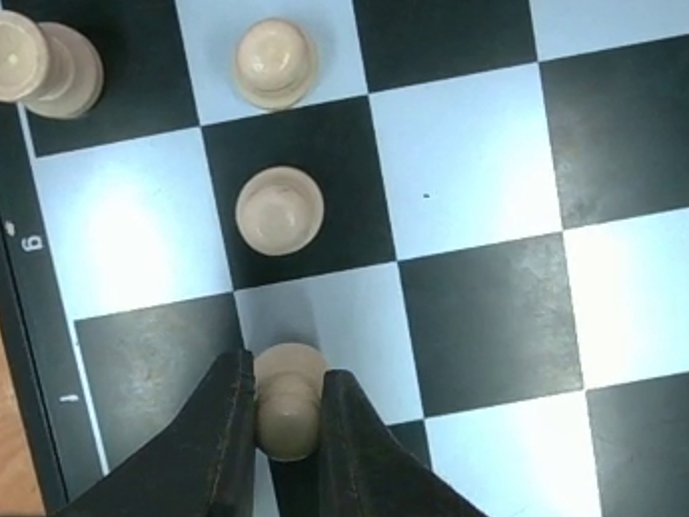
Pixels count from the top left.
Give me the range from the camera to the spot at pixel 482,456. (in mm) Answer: Its depth is about 170 mm.
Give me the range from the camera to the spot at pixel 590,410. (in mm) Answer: Its depth is about 170 mm.
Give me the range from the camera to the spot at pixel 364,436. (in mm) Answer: Its depth is about 107 mm.
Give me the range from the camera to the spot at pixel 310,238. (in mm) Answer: Its depth is about 155 mm.
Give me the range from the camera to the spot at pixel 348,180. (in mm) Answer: Its depth is about 162 mm.
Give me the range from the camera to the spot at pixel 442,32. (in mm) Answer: Its depth is about 159 mm.
